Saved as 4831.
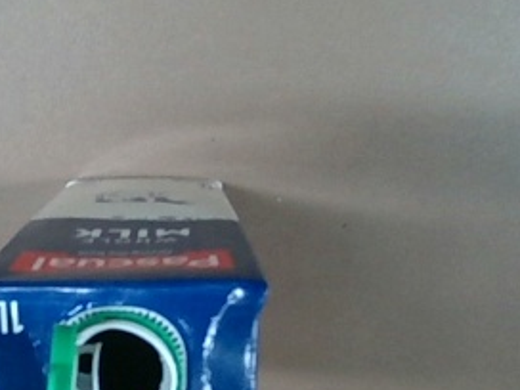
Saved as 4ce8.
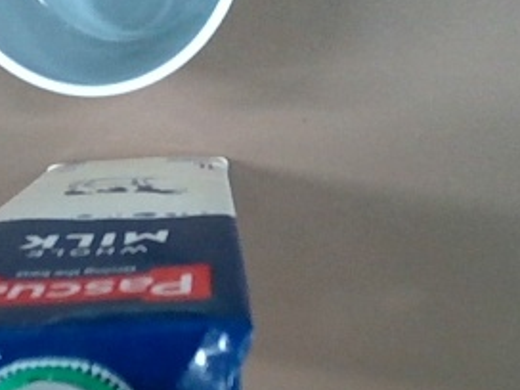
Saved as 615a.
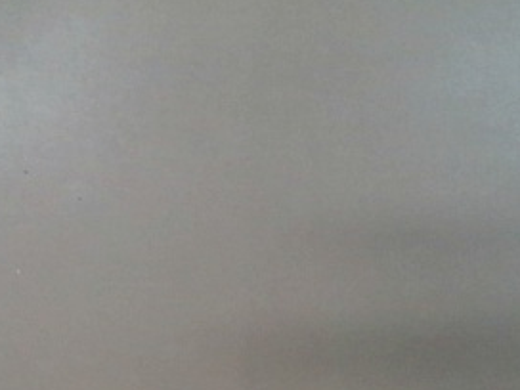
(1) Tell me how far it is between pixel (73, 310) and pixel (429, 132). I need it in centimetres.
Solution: 31.7
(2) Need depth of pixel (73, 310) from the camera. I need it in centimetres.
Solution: 59.5
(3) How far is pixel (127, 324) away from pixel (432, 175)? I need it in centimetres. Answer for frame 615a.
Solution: 27.2
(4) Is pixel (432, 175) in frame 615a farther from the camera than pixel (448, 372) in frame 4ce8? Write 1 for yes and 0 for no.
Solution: 1
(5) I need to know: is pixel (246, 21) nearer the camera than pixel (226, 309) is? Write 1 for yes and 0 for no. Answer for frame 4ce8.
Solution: 0
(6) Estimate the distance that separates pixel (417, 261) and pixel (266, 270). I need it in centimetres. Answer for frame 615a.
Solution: 12.1
